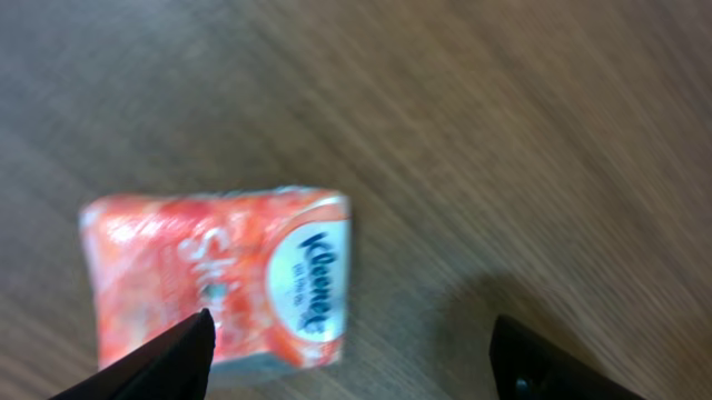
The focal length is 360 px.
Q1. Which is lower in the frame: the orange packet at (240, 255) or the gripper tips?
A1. The gripper tips.

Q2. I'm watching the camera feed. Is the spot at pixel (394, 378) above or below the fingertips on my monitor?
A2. Below.

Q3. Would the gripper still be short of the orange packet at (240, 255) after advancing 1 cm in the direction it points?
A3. Yep.

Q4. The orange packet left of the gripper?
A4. Yep.

